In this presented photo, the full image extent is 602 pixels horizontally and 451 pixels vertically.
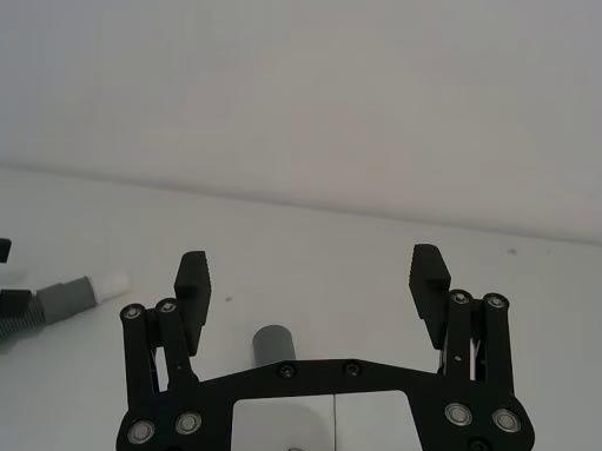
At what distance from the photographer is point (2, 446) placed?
0.868ft

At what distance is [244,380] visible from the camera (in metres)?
0.118

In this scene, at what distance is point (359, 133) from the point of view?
17.38 inches

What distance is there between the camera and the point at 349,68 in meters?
0.407

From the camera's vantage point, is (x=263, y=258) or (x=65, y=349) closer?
(x=65, y=349)

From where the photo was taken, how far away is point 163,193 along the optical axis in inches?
19.51

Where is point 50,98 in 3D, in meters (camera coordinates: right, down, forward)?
(-0.262, -0.133, 0.474)

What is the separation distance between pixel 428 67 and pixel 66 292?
341mm

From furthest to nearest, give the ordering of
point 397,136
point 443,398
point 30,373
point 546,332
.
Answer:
point 397,136
point 546,332
point 30,373
point 443,398

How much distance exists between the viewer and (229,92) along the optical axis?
439 mm

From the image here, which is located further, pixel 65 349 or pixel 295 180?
pixel 295 180

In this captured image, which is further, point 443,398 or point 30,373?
point 30,373

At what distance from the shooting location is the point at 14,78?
18.37 inches

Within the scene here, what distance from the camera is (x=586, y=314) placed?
382 millimetres

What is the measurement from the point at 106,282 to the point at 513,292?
0.337 meters

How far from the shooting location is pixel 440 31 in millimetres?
378

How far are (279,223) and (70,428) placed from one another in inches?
10.03

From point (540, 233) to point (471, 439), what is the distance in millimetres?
420

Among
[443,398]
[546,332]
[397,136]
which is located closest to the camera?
[443,398]

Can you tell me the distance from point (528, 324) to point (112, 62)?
43.9 centimetres

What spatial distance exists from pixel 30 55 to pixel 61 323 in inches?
11.07

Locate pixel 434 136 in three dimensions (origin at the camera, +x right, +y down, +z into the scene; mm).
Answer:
(124, -83, 430)

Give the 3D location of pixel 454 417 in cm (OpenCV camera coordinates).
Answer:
(3.6, 4.5, 10.9)
